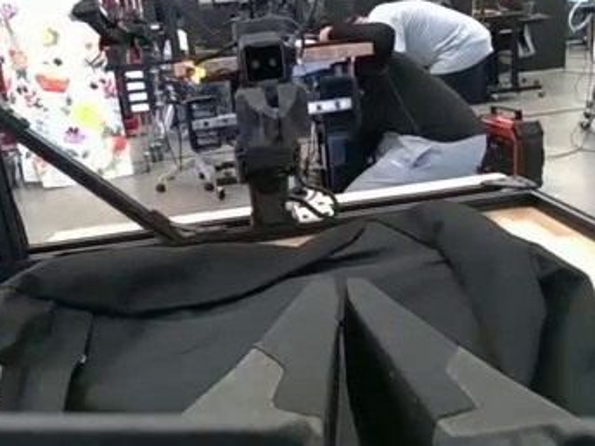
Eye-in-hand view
Question: What's the distance from my viewpoint to the spot at pixel (315, 225)?
Answer: Depth: 760 mm.

Question: Is it more than 2000 mm from the camera to the spot at pixel (14, 80)?
Answer: Yes.

Question: how far away is the spot at pixel (464, 310) from the camera in this shot
Answer: That's 335 mm.

Question: Checking: how far is the spot at pixel (249, 31) from my camera right now?
Answer: It's roughly 584 mm from the lens.

Question: Estimate the camera's range to the spot at pixel (559, 149).
Answer: That's 3910 mm.

Question: Which has the lower depth value, the spot at pixel (500, 395) or the spot at pixel (9, 223)?
Answer: The spot at pixel (500, 395) is closer.

